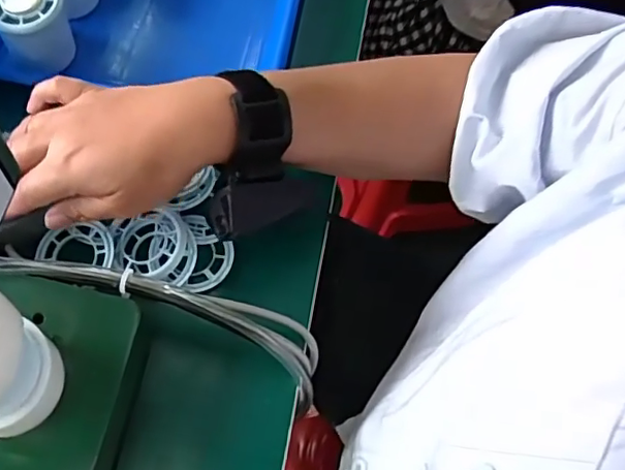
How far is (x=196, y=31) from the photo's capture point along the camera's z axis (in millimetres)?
559

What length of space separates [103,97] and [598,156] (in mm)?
260

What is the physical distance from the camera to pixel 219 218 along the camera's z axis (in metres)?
0.332

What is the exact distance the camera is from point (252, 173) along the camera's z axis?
34.3 cm

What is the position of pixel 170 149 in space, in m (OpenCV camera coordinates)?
(-0.078, -0.047, 0.309)

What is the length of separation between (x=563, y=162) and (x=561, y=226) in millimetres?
37

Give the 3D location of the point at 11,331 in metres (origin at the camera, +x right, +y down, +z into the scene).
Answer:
(-0.130, 0.042, 0.231)

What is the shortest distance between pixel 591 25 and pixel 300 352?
0.859 ft

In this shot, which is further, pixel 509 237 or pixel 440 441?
pixel 509 237

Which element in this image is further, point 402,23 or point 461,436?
point 402,23

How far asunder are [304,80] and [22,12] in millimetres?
214

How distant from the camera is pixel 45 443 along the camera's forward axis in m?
0.284

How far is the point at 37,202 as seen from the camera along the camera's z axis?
1.073 ft

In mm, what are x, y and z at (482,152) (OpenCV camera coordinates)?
(96, -48, 361)

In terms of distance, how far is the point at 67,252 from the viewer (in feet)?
1.225

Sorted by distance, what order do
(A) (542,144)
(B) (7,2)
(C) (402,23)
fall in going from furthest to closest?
(C) (402,23), (B) (7,2), (A) (542,144)

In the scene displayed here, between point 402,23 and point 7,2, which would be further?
point 402,23

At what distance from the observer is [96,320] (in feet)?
1.042

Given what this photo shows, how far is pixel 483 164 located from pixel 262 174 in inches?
5.02

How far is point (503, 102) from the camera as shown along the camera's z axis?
0.371 meters

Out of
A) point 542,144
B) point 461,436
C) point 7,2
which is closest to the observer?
point 461,436

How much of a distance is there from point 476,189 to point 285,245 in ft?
0.407

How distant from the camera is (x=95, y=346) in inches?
12.27
